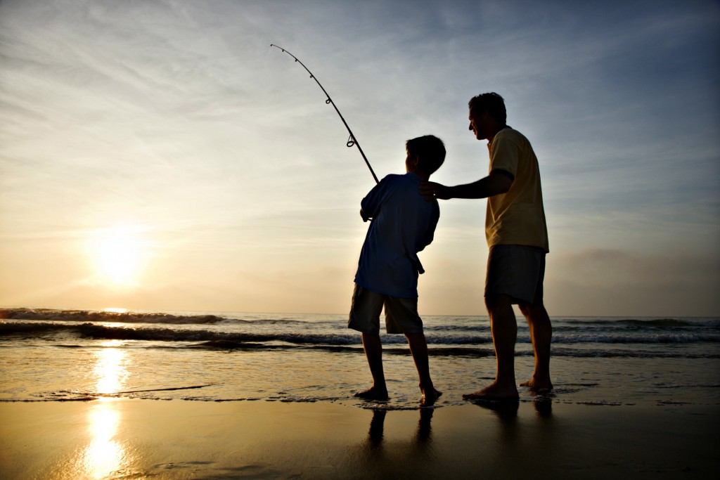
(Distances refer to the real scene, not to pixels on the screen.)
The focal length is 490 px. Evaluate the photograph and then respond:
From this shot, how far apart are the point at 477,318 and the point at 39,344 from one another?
20417mm

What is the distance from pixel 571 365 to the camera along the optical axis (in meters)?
5.25

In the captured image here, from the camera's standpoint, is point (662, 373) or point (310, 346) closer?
point (662, 373)

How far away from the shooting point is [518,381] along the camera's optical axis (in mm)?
4043

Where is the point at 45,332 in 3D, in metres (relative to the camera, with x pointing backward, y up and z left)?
(-10.66, -2.01, 6.87)

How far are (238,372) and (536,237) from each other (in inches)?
112

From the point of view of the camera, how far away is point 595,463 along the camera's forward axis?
5.54 ft

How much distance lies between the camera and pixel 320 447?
1.90 m

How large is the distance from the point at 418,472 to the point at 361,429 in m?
0.69

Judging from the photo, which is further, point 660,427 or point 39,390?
point 39,390

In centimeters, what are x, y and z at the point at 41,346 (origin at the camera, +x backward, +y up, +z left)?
(-654, -142, 426)

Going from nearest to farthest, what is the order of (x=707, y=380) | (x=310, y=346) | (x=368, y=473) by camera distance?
1. (x=368, y=473)
2. (x=707, y=380)
3. (x=310, y=346)

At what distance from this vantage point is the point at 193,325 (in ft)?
58.5

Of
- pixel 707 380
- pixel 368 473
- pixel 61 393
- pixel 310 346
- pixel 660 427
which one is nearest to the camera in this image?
pixel 368 473

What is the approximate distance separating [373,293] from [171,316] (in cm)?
1854

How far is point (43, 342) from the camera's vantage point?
764 cm

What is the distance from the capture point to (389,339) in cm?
1002

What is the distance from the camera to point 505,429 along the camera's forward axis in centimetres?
224

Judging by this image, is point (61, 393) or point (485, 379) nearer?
point (61, 393)

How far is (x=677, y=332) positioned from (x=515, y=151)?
16464 millimetres

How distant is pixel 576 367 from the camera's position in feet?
16.8

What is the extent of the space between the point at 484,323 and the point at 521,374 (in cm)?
1640

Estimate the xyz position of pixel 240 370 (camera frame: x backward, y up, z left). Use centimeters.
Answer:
(-452, -120, 110)
